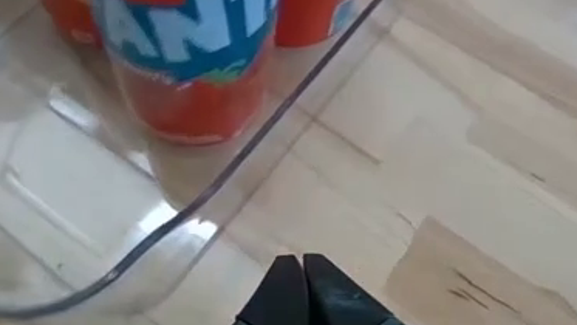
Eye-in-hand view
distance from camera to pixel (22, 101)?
Depth: 234 mm.
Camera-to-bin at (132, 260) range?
About 210 mm.
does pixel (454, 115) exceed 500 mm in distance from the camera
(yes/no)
No.
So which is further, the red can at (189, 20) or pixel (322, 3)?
Pixel (322, 3) is further away.
